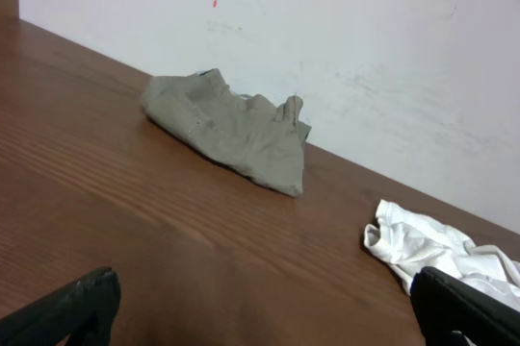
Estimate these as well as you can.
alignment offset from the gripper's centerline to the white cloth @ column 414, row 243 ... right 0.19 m, down 0.19 m
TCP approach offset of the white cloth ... 0.26 m
